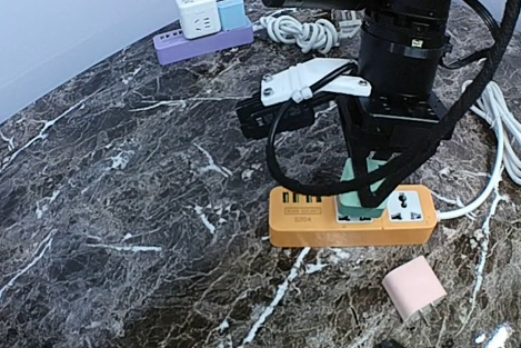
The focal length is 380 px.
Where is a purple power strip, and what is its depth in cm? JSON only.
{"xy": [171, 46], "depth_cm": 56.8}
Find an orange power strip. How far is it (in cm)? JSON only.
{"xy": [302, 220], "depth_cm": 33.3}
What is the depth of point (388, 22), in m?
0.20
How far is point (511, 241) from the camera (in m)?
0.30
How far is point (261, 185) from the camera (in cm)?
40.2
